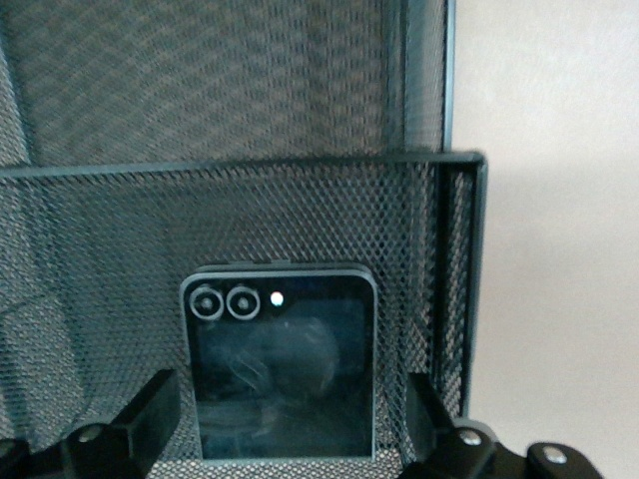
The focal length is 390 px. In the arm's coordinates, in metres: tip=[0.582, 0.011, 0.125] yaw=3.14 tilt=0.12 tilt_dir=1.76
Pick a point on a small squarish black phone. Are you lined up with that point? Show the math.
Small squarish black phone: pixel (280, 364)
Where the gripper would land: (296, 381)
Gap right in the picture ≈ -0.006 m
Gap up in the picture ≈ 0.017 m
Picture right, in the arm's axes = (cos(yaw), sin(yaw)) = (cos(3.14), sin(3.14)) = (-1.000, 0.002)
Picture up, in the arm's axes = (-sin(yaw), cos(yaw)) = (-0.002, -1.000)
Move = gap right × picture right + gap up × picture up = -0.006 × (-1.000, 0.002) + 0.017 × (-0.002, -1.000) = (0.006, -0.017) m
Goal = tip + move = (0.582, 0.011) + (0.006, -0.017) = (0.588, -0.006) m
Distance to move = √(0.006² + (-0.017)²) = 0.018 m
Lined up (within 0.02 m)? 0.018 < 0.02, so yes
